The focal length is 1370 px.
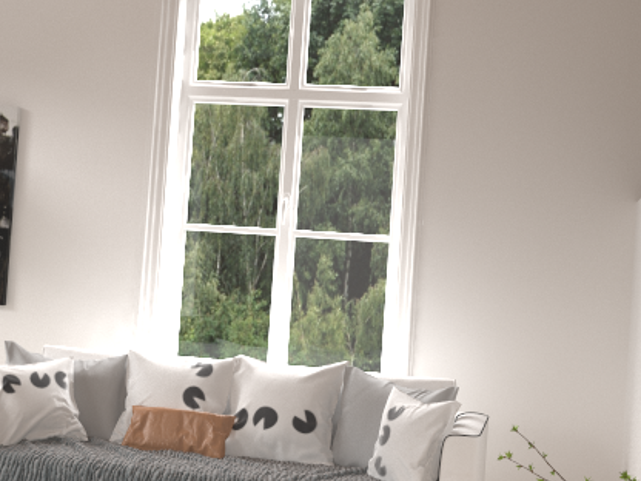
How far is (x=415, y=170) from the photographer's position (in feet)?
19.3

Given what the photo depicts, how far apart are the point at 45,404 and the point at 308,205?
163 centimetres

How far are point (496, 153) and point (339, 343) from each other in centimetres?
109

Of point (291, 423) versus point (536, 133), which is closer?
point (291, 423)

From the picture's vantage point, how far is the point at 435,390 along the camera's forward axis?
16.5 ft

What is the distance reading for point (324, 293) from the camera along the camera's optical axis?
20.1ft

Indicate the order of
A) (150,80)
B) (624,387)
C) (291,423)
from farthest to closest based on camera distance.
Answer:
(150,80), (624,387), (291,423)

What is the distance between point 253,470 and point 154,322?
138cm

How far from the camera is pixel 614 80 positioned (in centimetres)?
577

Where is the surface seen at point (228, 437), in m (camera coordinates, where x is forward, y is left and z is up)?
(5.16, 0.35, -0.74)

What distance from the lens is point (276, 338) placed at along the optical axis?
20.1ft

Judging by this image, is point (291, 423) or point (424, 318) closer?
point (291, 423)

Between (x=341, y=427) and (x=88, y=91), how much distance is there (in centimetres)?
203

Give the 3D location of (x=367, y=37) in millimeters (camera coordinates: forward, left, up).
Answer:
(6153, -208, 910)

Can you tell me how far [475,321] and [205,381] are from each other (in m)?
1.23

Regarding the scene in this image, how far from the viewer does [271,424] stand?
513cm

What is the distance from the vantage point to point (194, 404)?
17.1 ft

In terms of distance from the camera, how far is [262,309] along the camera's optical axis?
6175mm

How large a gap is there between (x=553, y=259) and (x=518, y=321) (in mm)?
296

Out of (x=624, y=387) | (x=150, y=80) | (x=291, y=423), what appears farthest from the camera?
(x=150, y=80)

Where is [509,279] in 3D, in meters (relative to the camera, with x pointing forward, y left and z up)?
(5.80, -0.79, -0.16)

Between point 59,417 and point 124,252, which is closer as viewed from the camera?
point 59,417

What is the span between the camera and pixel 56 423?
5.15m
